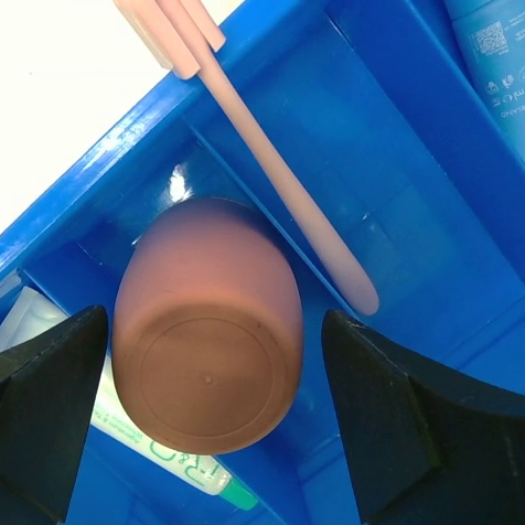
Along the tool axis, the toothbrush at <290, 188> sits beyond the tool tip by four centimetres.
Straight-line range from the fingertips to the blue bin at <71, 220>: six centimetres.
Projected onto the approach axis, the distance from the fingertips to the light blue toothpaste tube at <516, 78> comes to nine centimetres.
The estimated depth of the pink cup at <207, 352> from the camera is twelve centimetres.
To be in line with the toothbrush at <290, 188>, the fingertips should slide three centimetres to the right.
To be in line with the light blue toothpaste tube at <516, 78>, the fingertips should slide thirteen centimetres to the right.
